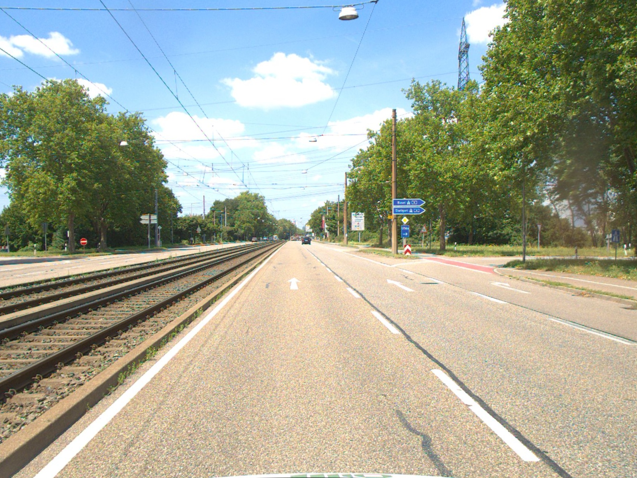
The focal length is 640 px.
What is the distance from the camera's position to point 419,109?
186ft

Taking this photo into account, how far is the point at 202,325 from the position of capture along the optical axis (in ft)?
35.8

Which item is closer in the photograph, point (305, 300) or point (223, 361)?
point (223, 361)

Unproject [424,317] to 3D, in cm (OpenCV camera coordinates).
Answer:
(208, 147, 1265)

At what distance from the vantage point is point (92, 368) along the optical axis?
735 centimetres

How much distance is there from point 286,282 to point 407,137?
35795 millimetres

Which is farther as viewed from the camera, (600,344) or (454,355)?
(600,344)

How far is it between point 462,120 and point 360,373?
4948 centimetres

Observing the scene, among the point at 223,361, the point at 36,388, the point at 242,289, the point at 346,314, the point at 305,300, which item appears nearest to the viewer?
the point at 36,388

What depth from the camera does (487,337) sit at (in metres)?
10.1

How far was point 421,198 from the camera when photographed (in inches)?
1972

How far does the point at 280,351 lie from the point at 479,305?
25.3 feet

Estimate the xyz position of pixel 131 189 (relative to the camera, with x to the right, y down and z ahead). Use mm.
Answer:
(-22845, -5777, 78220)

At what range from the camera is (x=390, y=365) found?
7742 millimetres

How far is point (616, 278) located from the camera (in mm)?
22403

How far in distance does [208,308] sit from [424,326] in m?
4.64

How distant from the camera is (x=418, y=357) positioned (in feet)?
27.2

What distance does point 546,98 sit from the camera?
85.8 feet

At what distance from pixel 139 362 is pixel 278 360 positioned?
1686 millimetres

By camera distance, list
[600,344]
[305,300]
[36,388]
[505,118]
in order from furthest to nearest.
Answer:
1. [505,118]
2. [305,300]
3. [600,344]
4. [36,388]

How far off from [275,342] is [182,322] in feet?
6.49

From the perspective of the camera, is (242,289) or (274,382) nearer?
(274,382)

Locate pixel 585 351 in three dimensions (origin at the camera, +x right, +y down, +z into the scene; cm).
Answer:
(371, 150, 903)
